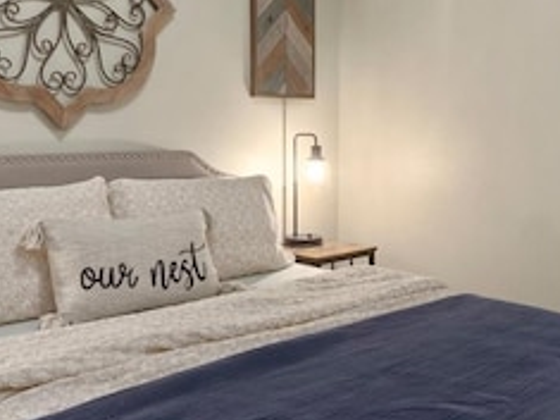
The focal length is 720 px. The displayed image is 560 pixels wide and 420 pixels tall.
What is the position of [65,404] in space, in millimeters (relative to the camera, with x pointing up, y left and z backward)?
(-368, 416, -1450)

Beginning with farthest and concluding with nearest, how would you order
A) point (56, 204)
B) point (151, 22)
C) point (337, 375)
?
1. point (151, 22)
2. point (56, 204)
3. point (337, 375)

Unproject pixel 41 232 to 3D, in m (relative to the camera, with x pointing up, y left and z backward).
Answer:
(-0.06, 0.71, -2.17)

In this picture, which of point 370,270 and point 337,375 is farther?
point 370,270

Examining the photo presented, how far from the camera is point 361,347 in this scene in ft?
5.92

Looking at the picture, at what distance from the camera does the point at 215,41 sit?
10.6 ft

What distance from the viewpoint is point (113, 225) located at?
7.31 ft

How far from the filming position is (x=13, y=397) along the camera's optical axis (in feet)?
4.87

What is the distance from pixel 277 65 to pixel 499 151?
3.65ft

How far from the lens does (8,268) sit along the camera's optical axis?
83.7 inches

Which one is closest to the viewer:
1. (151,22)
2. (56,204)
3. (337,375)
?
(337,375)

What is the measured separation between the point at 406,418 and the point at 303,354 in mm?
384

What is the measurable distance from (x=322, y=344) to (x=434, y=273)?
185cm

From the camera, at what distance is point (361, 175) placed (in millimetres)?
3857

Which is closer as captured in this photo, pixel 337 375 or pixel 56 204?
pixel 337 375

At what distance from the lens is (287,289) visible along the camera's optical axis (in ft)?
7.40

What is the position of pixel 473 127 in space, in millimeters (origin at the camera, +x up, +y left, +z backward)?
(390, -892, -3308)

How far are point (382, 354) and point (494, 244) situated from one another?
171 cm

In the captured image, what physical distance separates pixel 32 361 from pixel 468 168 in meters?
2.30

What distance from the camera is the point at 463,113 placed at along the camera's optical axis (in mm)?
3334

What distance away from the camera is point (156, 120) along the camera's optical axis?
3.03 metres

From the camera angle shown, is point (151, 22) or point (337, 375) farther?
point (151, 22)

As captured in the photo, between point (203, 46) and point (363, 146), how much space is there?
3.55ft
